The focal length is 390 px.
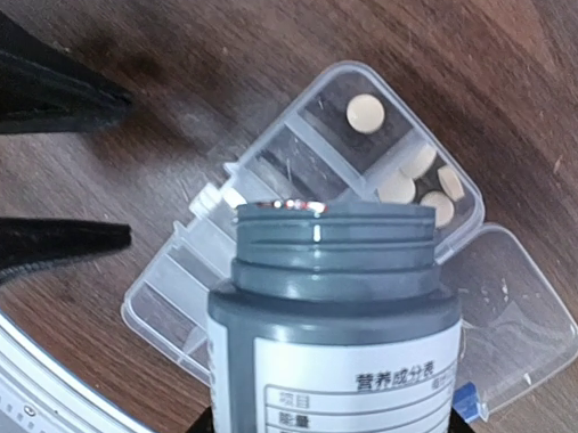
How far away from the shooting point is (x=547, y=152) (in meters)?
0.112

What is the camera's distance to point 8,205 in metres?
0.151

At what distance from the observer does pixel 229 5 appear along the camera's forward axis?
0.357 feet

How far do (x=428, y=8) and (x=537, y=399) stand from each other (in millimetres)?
192

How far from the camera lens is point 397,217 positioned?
59mm

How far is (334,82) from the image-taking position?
11.4 cm

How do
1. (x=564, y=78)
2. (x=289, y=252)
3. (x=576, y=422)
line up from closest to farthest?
(x=289, y=252)
(x=564, y=78)
(x=576, y=422)

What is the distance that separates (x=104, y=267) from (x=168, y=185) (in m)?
0.053

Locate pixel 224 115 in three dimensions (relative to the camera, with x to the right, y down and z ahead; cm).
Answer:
(-2.2, -3.3, 12.3)

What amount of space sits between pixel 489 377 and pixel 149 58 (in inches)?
7.67

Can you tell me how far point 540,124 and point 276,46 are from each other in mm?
92

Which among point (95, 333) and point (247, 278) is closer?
point (247, 278)

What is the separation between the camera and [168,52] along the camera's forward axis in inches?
4.61

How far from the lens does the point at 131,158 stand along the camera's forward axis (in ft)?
0.439

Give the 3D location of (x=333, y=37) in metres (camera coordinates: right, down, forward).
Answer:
(0.013, -0.055, 0.109)

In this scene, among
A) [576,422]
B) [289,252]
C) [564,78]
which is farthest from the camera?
[576,422]

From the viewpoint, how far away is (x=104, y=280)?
0.158 metres

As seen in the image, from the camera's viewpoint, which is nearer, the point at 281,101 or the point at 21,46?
the point at 21,46

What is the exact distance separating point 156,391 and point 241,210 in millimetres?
162

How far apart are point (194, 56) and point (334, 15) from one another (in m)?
0.047

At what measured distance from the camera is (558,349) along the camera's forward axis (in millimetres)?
144

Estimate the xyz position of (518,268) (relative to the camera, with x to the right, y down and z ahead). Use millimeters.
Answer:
(88, 20, 130)

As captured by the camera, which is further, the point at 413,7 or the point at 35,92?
the point at 413,7
